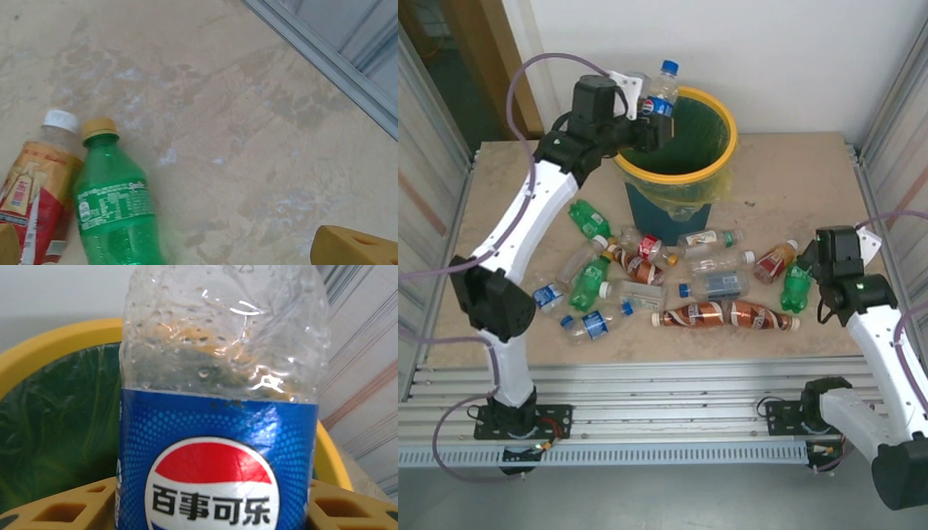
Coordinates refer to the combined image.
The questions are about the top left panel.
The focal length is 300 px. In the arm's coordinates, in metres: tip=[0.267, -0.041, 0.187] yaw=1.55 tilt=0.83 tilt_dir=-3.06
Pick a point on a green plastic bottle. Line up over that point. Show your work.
Green plastic bottle: at (121, 240)
Spot straight below the gripper: (188, 242)
Offset right in the image ≈ -0.045 m
Offset up in the image ≈ 0.001 m
Image right, in the arm's axes = (cos(yaw), sin(yaw)) = (cos(1.55), sin(1.55)) = (0.021, 1.000)
Image up, in the arm's axes = (-sin(yaw), cos(yaw)) = (-1.000, 0.021)
Move = offset right · image right + offset up · image up = -0.045 · (0.021, 1.000) + 0.001 · (-1.000, 0.021) = (-0.002, -0.045) m
Goal = tip + move = (0.267, -0.041) + (-0.002, -0.045) = (0.265, -0.086) m
Distance to move = √((-0.002)² + (-0.045)²) = 0.045 m
Lined up to begin with (within 0.02 m)? 0.045 ≥ 0.02, so no
